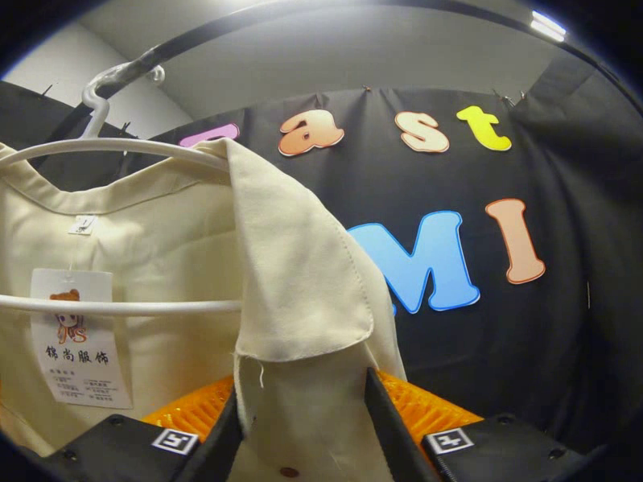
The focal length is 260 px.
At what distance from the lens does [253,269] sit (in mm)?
102

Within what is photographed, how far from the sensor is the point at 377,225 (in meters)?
0.69

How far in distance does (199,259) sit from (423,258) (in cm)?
61.9

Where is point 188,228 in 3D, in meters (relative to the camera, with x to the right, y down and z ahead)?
(-0.070, -0.009, 0.124)

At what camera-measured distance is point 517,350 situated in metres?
0.52

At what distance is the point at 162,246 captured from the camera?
116 millimetres

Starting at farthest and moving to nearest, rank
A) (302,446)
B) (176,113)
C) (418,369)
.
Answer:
(176,113)
(418,369)
(302,446)

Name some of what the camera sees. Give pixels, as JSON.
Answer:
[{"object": "rail", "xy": [277, 8]}, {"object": "paper tag", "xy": [76, 346]}]

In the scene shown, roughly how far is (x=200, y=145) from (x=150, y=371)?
14.0 centimetres

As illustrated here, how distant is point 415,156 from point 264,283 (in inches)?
31.52

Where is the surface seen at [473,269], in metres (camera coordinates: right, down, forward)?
(0.418, 0.080, 0.615)

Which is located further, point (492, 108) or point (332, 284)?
point (492, 108)

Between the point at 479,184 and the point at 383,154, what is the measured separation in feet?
1.07

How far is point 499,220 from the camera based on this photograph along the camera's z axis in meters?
0.65

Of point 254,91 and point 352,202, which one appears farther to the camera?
point 254,91

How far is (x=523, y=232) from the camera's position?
62.5cm

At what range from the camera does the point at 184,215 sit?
0.12 metres

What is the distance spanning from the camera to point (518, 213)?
646mm
